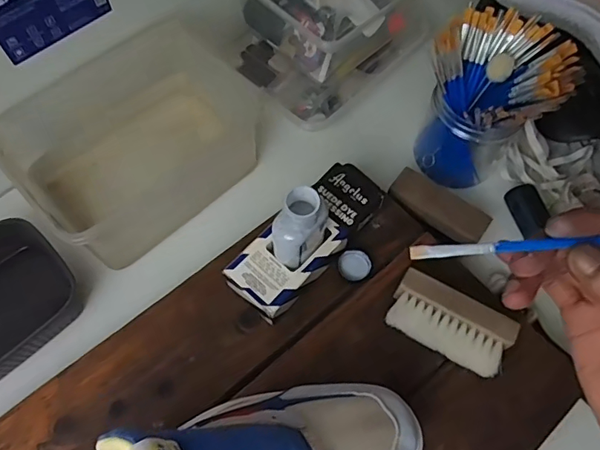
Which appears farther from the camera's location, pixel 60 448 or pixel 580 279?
pixel 60 448

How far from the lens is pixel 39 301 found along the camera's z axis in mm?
454

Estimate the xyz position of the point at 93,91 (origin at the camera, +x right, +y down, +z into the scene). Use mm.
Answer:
(-208, -134, 491)

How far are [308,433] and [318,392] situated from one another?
0.134 feet

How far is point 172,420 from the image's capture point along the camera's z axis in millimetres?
372

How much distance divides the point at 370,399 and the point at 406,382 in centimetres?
8.0

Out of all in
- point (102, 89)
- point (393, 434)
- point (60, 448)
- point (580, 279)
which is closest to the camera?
point (580, 279)

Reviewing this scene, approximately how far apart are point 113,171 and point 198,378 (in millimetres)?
237

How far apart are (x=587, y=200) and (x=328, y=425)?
0.376m

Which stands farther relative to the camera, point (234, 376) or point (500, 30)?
point (500, 30)

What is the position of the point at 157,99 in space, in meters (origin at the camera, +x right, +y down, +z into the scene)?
(-0.153, -0.134, 0.520)

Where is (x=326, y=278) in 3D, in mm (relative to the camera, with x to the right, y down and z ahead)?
(23, 47, 423)

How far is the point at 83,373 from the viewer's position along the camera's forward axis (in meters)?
0.385

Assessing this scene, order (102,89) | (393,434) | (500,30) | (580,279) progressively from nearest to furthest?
(580,279) < (393,434) < (500,30) < (102,89)

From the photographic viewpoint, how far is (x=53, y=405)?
377 mm

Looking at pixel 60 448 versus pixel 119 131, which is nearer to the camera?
pixel 60 448

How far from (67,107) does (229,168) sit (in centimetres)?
16.9

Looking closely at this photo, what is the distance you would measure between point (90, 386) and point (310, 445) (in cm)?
19.9

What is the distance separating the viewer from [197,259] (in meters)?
0.513

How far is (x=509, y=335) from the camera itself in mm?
373

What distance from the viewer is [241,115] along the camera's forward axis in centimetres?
53.5

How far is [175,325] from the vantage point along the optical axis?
1.314 ft

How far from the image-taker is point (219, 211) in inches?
20.31
